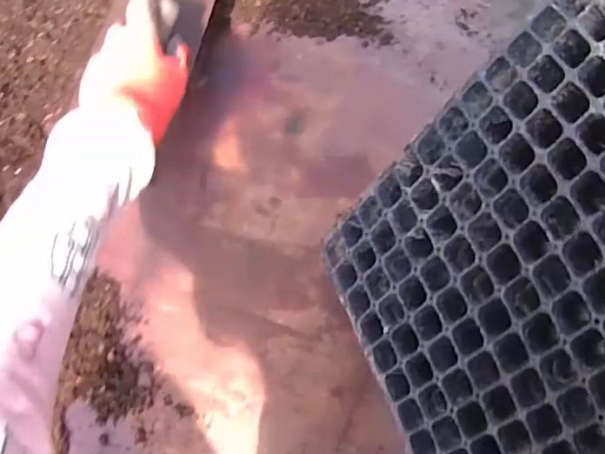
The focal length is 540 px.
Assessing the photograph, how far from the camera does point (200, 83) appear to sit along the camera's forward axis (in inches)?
22.07

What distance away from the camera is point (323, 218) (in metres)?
0.541

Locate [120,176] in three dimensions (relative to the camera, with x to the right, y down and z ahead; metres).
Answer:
(-0.120, -0.036, 0.341)

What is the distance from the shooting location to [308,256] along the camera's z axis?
1.750 feet

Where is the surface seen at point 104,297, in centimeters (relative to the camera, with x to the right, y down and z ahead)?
(-19.9, 6.7, 50.9)

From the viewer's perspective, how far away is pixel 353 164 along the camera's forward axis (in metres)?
0.550

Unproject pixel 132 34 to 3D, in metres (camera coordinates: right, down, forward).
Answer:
(-0.126, -0.154, 0.382)

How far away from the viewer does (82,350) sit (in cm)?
49.0

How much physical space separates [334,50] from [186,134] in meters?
0.185

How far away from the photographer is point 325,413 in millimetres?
512

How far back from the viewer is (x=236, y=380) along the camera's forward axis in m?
0.512

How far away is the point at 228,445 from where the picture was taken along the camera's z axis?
1.639ft

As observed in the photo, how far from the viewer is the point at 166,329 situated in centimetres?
51.5
